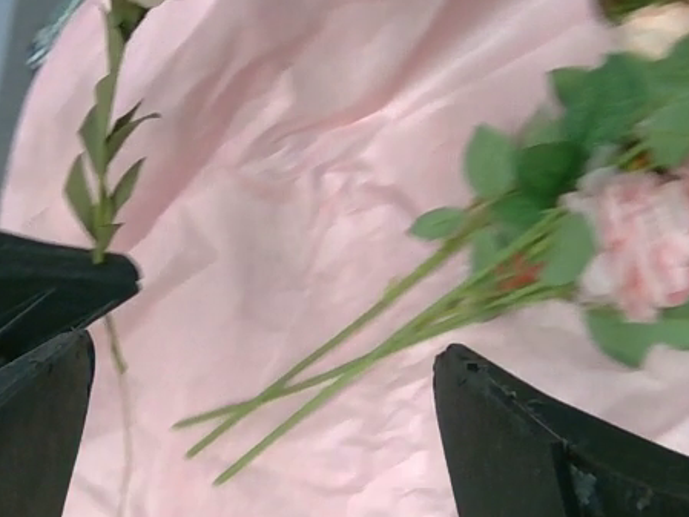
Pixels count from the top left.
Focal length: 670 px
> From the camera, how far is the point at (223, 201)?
Depth: 50.3 cm.
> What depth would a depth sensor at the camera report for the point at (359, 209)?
Maybe 47.4 cm.
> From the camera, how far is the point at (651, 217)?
Estimated at 31.4 cm.
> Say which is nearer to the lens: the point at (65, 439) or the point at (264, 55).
The point at (65, 439) is the nearer one.
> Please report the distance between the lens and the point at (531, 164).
About 38.3 cm from the camera.
